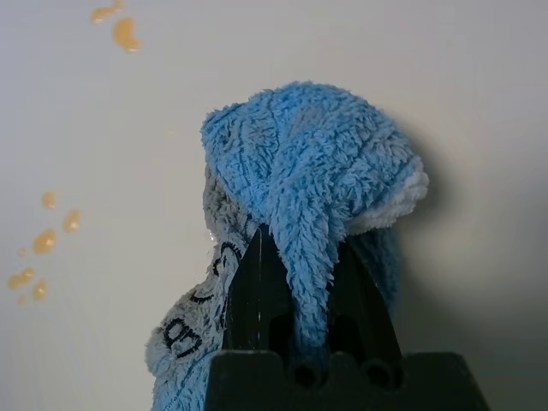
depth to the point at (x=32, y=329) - 7.7 in
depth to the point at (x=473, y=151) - 6.0 in
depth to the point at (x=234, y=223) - 5.0 in
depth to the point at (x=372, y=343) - 3.0 in
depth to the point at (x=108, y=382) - 6.7 in
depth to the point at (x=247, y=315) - 3.2 in
